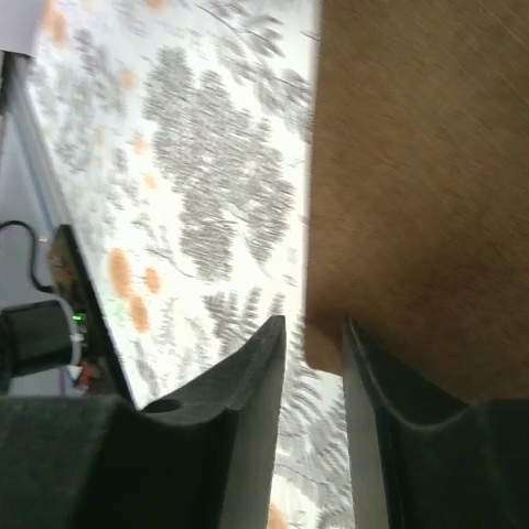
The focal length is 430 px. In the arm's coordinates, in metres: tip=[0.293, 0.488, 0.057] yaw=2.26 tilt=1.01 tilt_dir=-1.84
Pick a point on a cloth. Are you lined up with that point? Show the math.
Cloth: at (173, 104)
Spot straight below the gripper: (329, 320)
Offset right in the image ≈ -0.144 m
Offset up in the image ≈ 0.105 m
Image right, in the arm's axes = (cos(yaw), sin(yaw)) = (cos(2.26), sin(2.26)) = (-0.636, 0.772)
Image up, in the arm's axes = (-sin(yaw), cos(yaw)) = (-0.772, -0.636)
Move = offset right × image right + offset up × image up = -0.144 × (-0.636, 0.772) + 0.105 × (-0.772, -0.636) = (0.011, -0.178) m
Target = tip + move = (0.293, 0.488) + (0.011, -0.178) = (0.304, 0.310) m
Distance to move = √(0.011² + (-0.178)²) = 0.178 m
Lined up (within 0.02 m)? 0.178 ≥ 0.02, so no
